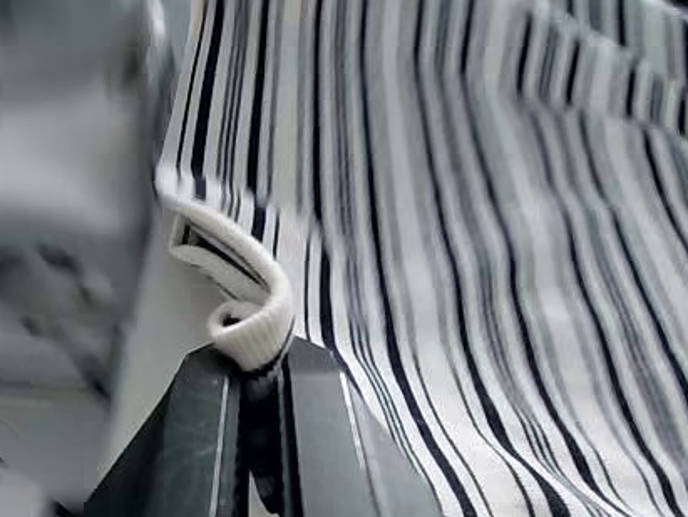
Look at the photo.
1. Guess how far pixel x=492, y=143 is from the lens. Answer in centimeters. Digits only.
21.7
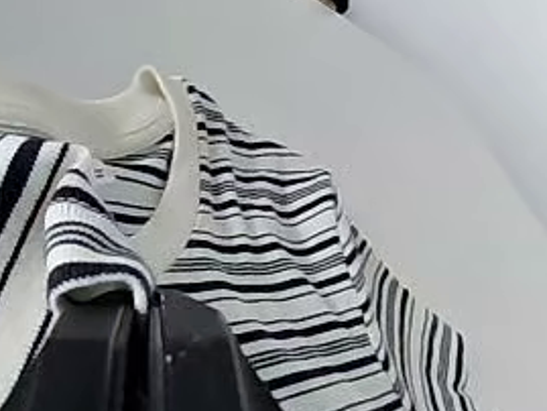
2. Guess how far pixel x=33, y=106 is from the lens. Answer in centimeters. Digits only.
19.0
